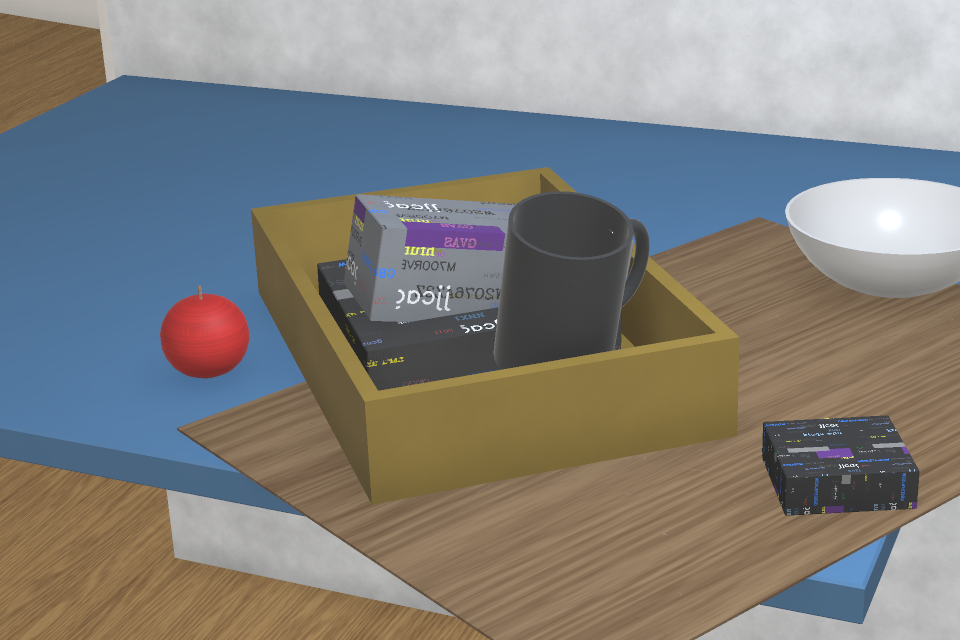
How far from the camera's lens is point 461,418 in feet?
3.738

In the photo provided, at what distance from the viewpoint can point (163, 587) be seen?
2326mm

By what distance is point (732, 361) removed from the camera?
1187 mm

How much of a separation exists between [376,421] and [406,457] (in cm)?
3.5

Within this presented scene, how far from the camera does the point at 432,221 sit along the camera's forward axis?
1262 millimetres

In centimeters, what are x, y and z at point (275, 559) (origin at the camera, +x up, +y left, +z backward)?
(-31.6, 27.0, -232.2)

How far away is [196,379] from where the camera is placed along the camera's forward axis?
133.1 centimetres

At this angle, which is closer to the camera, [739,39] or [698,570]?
[698,570]

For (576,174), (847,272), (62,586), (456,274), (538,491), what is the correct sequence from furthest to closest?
(62,586) > (576,174) > (847,272) > (456,274) > (538,491)

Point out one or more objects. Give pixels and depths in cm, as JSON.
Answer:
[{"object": "bowl", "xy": [881, 228], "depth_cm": 150.4}, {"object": "box", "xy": [839, 465], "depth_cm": 111.1}]

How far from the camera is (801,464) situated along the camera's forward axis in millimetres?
1114

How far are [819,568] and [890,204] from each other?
1.764 feet

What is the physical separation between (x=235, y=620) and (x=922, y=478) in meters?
1.285

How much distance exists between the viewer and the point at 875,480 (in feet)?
3.620

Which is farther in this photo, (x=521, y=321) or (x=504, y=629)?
(x=521, y=321)

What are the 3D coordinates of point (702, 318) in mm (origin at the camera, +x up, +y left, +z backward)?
(1, -153, -1212)

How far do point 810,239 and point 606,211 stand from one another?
27.0 centimetres

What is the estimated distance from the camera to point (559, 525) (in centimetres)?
111.1
